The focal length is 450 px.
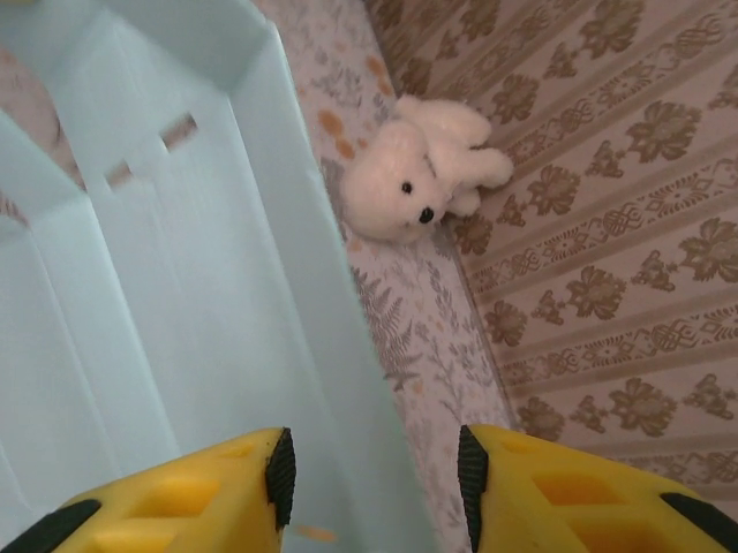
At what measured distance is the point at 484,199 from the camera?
66.1cm

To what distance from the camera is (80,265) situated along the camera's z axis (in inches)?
7.79

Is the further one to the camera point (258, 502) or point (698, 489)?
point (698, 489)

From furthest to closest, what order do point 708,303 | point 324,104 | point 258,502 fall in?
1. point 324,104
2. point 708,303
3. point 258,502

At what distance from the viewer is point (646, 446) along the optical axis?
0.520 m

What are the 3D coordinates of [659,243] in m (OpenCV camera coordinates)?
(0.320, -0.036, 0.497)

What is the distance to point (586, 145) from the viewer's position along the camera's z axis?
0.548m

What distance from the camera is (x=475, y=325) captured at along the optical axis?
2.101 ft

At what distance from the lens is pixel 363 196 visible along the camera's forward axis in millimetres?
504

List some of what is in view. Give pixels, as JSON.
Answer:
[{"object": "box", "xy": [173, 288]}]

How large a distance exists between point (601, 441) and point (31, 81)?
0.712 m

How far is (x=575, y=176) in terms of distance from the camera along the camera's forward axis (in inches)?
22.05

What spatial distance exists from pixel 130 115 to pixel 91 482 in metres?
0.173

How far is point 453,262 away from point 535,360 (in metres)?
0.177

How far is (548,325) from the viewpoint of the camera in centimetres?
60.0

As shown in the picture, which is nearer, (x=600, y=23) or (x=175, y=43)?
(x=175, y=43)

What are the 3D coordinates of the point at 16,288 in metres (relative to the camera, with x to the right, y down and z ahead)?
(-0.168, 0.006, 0.211)

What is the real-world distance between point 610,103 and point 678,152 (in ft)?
0.322
